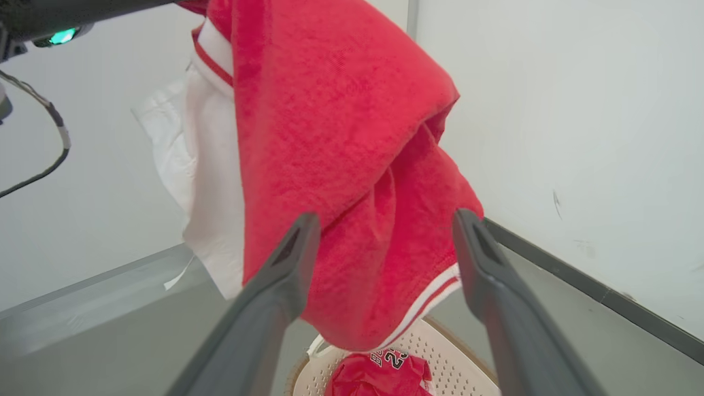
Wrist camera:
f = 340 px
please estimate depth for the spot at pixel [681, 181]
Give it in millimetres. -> The spot at pixel [681, 181] sits about 483 mm away.
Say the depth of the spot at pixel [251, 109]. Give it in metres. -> The spot at pixel [251, 109] sits about 0.120 m away.
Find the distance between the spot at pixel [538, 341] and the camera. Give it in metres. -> It's roughly 0.061 m from the lens.
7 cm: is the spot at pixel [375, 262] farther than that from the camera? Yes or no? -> yes
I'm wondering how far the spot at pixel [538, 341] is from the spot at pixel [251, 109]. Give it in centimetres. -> I get 10.9 cm.
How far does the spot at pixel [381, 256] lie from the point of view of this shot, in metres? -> That's 0.132 m.
